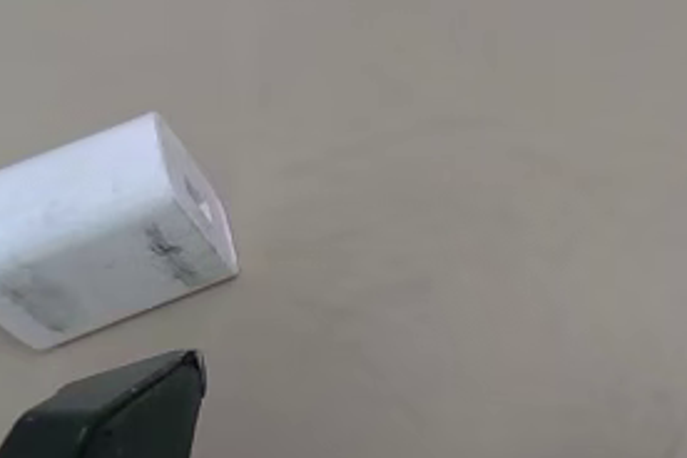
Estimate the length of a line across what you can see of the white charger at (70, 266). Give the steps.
True span ≈ 3.0 cm
Opposite edges: (29, 157), (95, 329)
Span in pixels = √((95 − 29)² + (329 − 157)²) = 184 px
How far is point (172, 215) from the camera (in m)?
0.143
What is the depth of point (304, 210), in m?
0.170
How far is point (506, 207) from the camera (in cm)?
16.3
